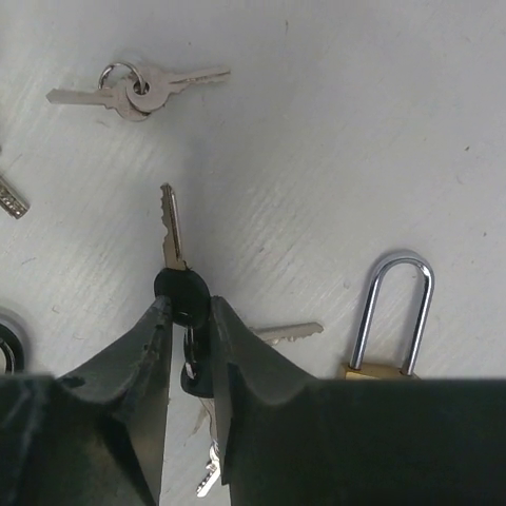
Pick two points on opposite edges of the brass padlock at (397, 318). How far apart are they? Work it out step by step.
True size ≈ 2.4 cm
Edges: (364, 312), (424, 324)
Size in pixels = √((424 − 364)² + (324 − 312)²) = 61 px
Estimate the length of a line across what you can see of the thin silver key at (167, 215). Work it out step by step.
True size ≈ 3.1 cm
Edges: (163, 185), (176, 269)
Size in pixels = √((176 − 163)² + (269 − 185)²) = 85 px
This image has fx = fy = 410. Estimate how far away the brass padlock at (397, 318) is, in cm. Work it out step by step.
Distance from the camera = focal length × true size ÷ size in pixels = 410 × 2.4 ÷ 61 = 16.1 cm
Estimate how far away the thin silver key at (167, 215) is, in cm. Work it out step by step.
Distance from the camera = focal length × true size ÷ size in pixels = 410 × 3.1 ÷ 85 = 15.0 cm
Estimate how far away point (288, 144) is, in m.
0.142
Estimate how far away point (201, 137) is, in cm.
14.1
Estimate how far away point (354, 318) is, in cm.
16.1
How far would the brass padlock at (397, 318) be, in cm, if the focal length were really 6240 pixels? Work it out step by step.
Distance from the camera = focal length × true size ÷ size in pixels = 6240 × 2.4 ÷ 61 = 245.5 cm
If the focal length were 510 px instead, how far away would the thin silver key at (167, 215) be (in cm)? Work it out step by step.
Distance from the camera = focal length × true size ÷ size in pixels = 510 × 3.1 ÷ 85 = 18.6 cm
